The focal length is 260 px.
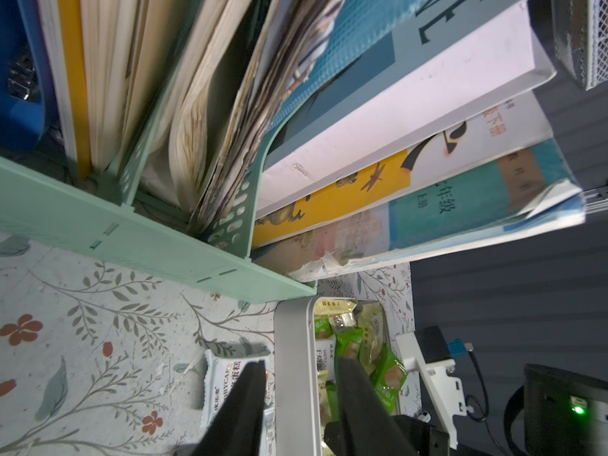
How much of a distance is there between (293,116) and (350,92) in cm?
6.2

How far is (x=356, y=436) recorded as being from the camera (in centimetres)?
6.5

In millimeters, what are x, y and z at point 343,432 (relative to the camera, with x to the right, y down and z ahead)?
(11, 55, 73)

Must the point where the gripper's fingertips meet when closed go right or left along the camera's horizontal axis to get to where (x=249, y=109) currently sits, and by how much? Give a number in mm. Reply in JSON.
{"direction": "left", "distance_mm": 24}

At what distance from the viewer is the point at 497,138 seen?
0.15 m

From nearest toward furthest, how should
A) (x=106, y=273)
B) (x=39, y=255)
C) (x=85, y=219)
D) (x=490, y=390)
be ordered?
(x=85, y=219)
(x=39, y=255)
(x=106, y=273)
(x=490, y=390)

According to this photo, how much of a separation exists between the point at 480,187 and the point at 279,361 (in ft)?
0.80

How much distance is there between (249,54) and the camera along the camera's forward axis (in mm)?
117

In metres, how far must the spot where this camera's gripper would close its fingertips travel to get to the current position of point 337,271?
0.11

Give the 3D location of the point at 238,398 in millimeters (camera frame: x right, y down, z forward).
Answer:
(-19, 46, 73)

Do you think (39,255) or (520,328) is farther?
(520,328)

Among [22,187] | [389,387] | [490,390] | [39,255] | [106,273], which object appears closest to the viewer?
[22,187]

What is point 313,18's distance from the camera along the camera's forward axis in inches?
3.52

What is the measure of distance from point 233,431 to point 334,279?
0.37m

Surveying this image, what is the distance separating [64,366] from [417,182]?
26.0 centimetres

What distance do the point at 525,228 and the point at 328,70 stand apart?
12.2cm

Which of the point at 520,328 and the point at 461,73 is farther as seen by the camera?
the point at 520,328

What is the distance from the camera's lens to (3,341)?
145 millimetres

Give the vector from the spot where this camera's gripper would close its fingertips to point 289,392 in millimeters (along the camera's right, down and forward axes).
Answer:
(-13, 109, 169)

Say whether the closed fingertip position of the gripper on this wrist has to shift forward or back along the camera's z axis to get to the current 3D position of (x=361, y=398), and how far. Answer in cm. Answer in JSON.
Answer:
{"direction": "back", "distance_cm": 2.3}

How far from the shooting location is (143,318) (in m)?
0.20

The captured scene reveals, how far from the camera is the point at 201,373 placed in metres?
0.23

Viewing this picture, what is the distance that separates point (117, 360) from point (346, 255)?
18.3cm

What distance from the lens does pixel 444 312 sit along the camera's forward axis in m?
0.67

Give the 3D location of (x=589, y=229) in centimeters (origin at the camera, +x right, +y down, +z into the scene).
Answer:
(61.0, 0.2, 56.3)

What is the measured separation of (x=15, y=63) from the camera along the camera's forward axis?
15.0 centimetres

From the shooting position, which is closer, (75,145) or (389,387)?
(75,145)
